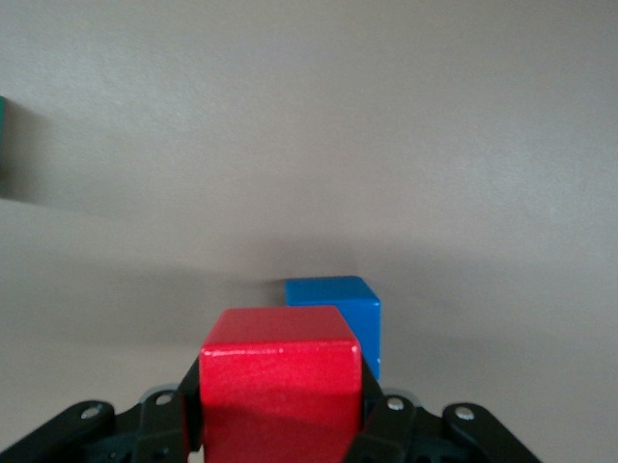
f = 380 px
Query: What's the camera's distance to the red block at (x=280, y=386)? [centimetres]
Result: Roughly 12 centimetres.
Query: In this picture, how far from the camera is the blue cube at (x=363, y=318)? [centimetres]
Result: 20 centimetres or so.
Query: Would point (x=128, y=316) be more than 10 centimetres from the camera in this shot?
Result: Yes.
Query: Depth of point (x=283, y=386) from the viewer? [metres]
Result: About 0.12 metres from the camera.
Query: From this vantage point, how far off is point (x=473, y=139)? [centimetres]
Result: I'd estimate 24 centimetres.
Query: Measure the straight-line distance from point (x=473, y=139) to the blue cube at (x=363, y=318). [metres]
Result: I'd say 0.14 metres.
